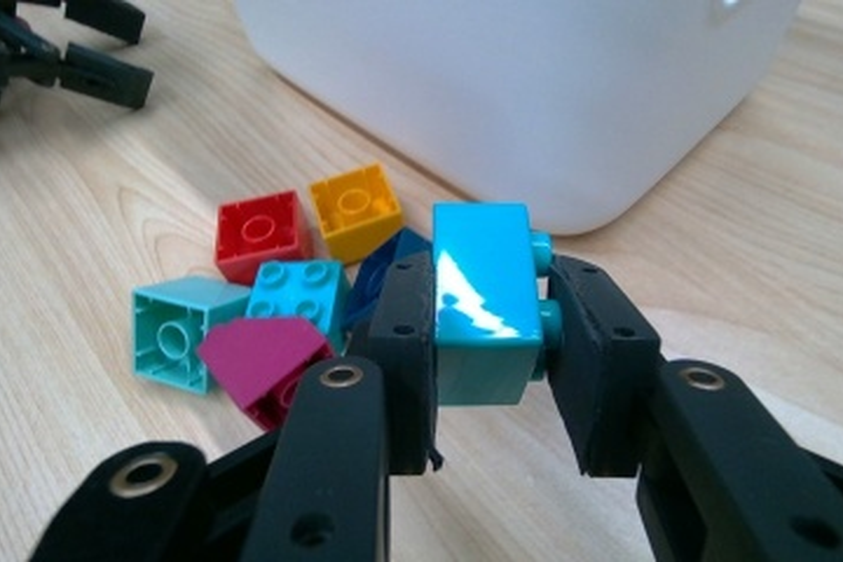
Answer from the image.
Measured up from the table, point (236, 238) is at 1.7 cm.
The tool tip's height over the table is 6.8 cm.
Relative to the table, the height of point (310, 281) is 2.4 cm.
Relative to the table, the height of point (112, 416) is 0.0 cm.
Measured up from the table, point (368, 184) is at 1.8 cm.
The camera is 16.5 cm above the table.
